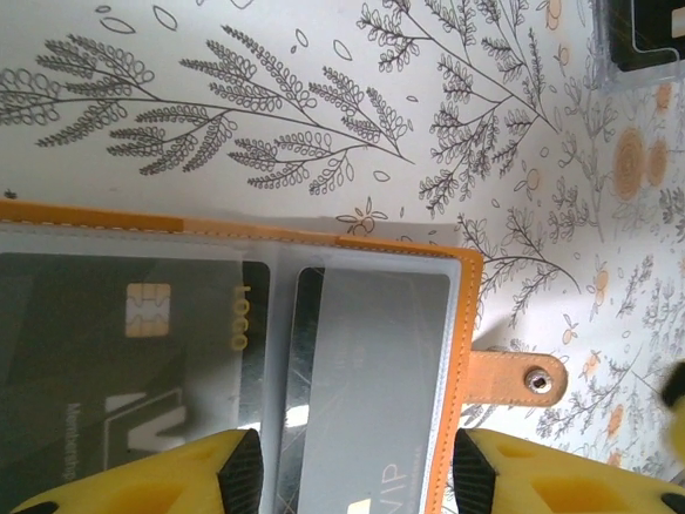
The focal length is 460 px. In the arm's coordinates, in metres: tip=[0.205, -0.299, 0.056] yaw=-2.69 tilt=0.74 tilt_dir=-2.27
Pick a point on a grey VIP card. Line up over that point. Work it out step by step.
Grey VIP card: at (367, 389)
Where the gripper would land: (283, 403)
Error right in the picture ≈ 0.027 m
Error up in the picture ≈ -0.003 m
Picture right, in the arm's axes = (cos(yaw), sin(yaw)) = (cos(-2.69), sin(-2.69)) = (-0.900, -0.436)
Picture up, in the arm's axes = (-sin(yaw), cos(yaw)) = (0.436, -0.900)
Move = error right × picture right + error up × picture up = 0.027 × (-0.900, -0.436) + (-0.003) × (0.436, -0.900) = (-0.026, -0.009) m
New position = tip + move = (0.205, -0.299) + (-0.026, -0.009) = (0.179, -0.308) m
Distance to move = √((-0.026)² + (-0.009)²) = 0.028 m
Lined up before the move (within 0.02 m)? 0.028 ≥ 0.02, so no
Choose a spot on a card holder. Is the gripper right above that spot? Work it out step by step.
Card holder: at (469, 339)
Where the gripper would land: (283, 403)
Error right in the picture ≈ 0.072 m
Error up in the picture ≈ 0.003 m
Picture right, in the arm's axes = (cos(yaw), sin(yaw)) = (cos(-2.69), sin(-2.69)) = (-0.900, -0.436)
Picture up, in the arm's axes = (-sin(yaw), cos(yaw)) = (0.436, -0.900)
Move = error right × picture right + error up × picture up = 0.072 × (-0.900, -0.436) + 0.003 × (0.436, -0.900) = (-0.063, -0.034) m
New position = tip + move = (0.205, -0.299) + (-0.063, -0.034) = (0.142, -0.333) m
Distance to move = √((-0.063)² + (-0.034)²) = 0.072 m
Lined up (within 0.02 m)? 0.072 ≥ 0.02, so no
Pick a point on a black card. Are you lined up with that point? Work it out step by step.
Black card: at (662, 31)
Where the gripper would land: (283, 403)
Error right in the picture ≈ 0.185 m
Error up in the picture ≈ 0.121 m
Picture right, in the arm's axes = (cos(yaw), sin(yaw)) = (cos(-2.69), sin(-2.69)) = (-0.900, -0.436)
Picture up, in the arm's axes = (-sin(yaw), cos(yaw)) = (0.436, -0.900)
Move = error right × picture right + error up × picture up = 0.185 × (-0.900, -0.436) + 0.121 × (0.436, -0.900) = (-0.114, -0.190) m
New position = tip + move = (0.205, -0.299) + (-0.114, -0.190) = (0.091, -0.489) m
Distance to move = √((-0.114)² + (-0.190)²) = 0.222 m
Lined up (within 0.02 m)? 0.222 ≥ 0.02, so no
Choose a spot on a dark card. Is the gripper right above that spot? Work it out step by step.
Dark card: at (99, 352)
Where the gripper would land: (283, 403)
Error right in the picture ≈ -0.041 m
Error up in the picture ≈ 0.022 m
Picture right, in the arm's axes = (cos(yaw), sin(yaw)) = (cos(-2.69), sin(-2.69)) = (-0.900, -0.436)
Picture up, in the arm's axes = (-sin(yaw), cos(yaw)) = (0.436, -0.900)
Move = error right × picture right + error up × picture up = -0.041 × (-0.900, -0.436) + 0.022 × (0.436, -0.900) = (0.046, -0.002) m
New position = tip + move = (0.205, -0.299) + (0.046, -0.002) = (0.251, -0.301) m
Distance to move = √(0.046² + (-0.002)²) = 0.046 m
Lined up (within 0.02 m)? 0.046 ≥ 0.02, so no
